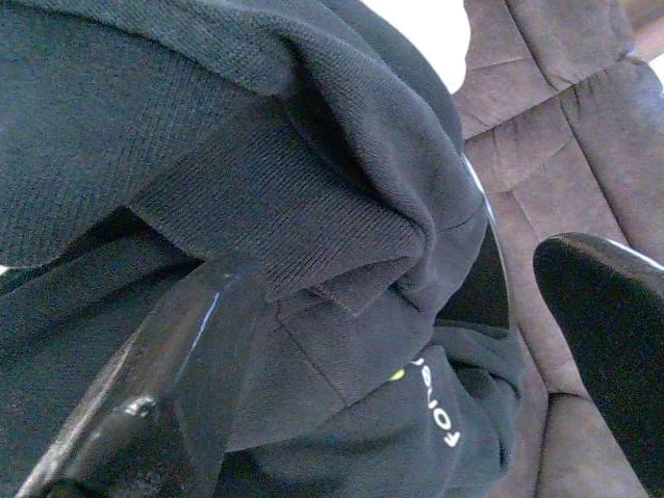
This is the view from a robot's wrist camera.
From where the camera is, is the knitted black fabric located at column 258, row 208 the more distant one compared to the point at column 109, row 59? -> yes
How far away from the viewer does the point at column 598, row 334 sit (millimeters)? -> Its depth is about 79 millimeters.
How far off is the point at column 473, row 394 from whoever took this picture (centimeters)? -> Around 31.2 centimeters.
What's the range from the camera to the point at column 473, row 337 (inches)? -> Approximately 14.3 inches.
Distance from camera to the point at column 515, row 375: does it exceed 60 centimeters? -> no
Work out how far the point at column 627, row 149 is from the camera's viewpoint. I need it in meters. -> Maybe 0.861 meters.
